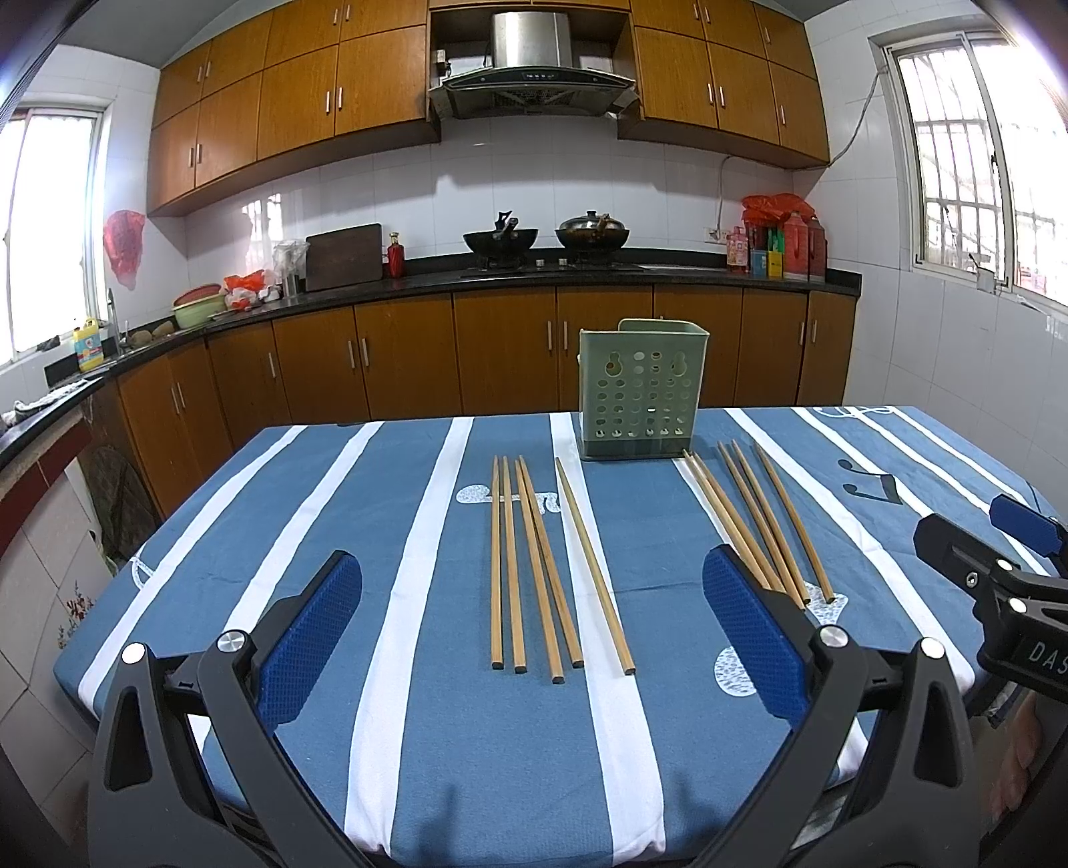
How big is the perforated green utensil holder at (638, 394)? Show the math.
Physical size ≈ 15.7 cm
Edges: (644, 318), (644, 459)
Apparent size = 459 - 318 = 141 px
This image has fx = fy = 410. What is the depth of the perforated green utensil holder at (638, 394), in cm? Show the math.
Depth = focal length * physical size / apparent size = 410 * 15.7 / 141 = 45.7 cm
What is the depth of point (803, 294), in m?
1.50
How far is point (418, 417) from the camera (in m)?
1.60
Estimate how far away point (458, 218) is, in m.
1.80
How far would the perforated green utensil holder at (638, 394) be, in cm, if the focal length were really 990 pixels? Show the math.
Depth = focal length * physical size / apparent size = 990 * 15.7 / 141 = 110.2 cm
